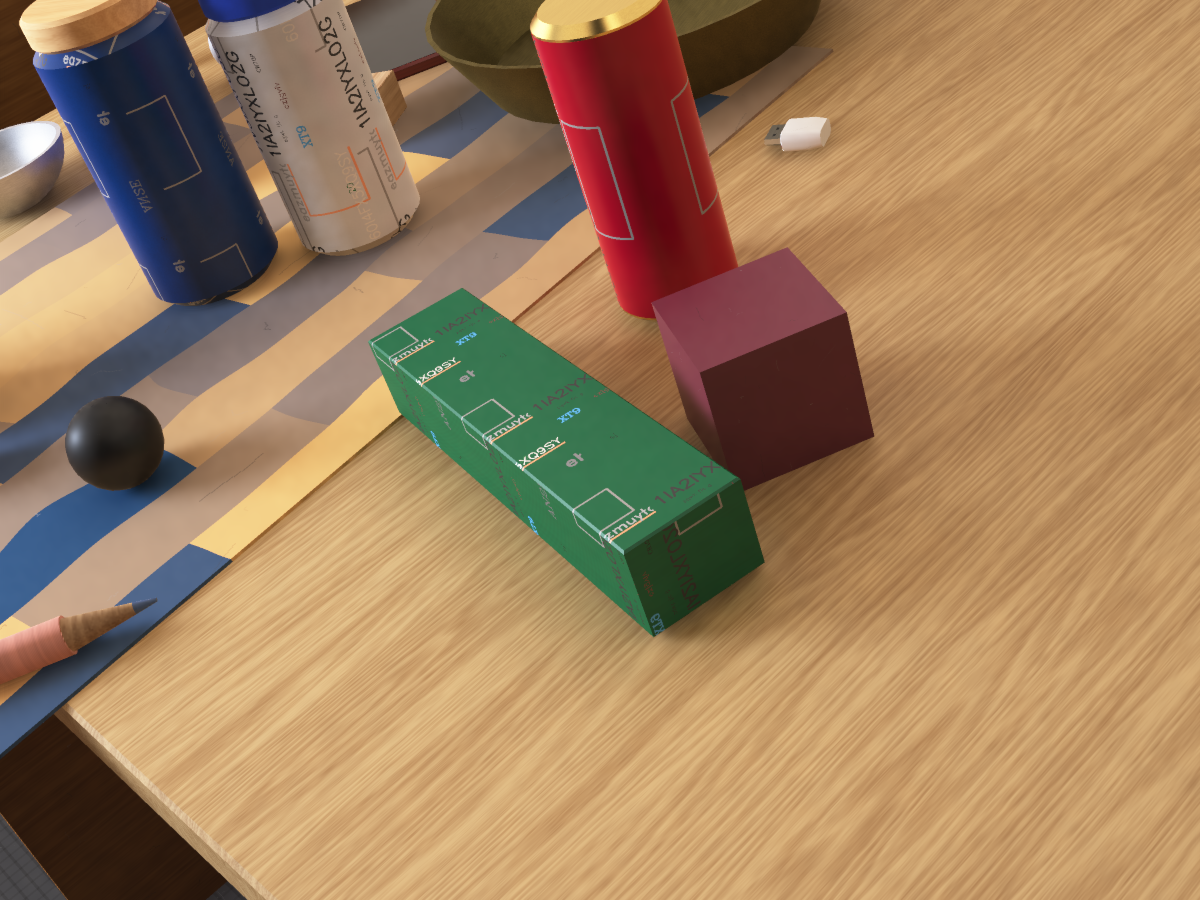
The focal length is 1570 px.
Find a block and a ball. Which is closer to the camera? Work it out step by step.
Block: at (765, 367), depth ≈ 52.6 cm
Ball: at (114, 443), depth ≈ 63.8 cm
Depths: 52.6 < 63.8
Closer to the camera: block
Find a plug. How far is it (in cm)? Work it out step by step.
Location: (799, 134)
Edge pixels: (765, 137), (830, 131)
Span in pixels = √((830 - 765)² + (137 - 131)²) = 65 px
Real span ≈ 3.1 cm
Depth = focal length · real span / span in pixels = 1570 · 3.1 / 65 = 74.9 cm
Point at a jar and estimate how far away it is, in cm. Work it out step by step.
Location: (153, 144)
Edge pixels: (89, 168), (216, 109)
Span in pixels = √((216 - 89)² + (168 - 109)²) = 140 px
Real span ≈ 6.5 cm
Depth = focal length · real span / span in pixels = 1570 · 6.5 / 140 = 72.9 cm
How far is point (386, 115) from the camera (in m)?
0.766
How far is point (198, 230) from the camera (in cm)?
75.4
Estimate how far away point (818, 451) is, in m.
0.551
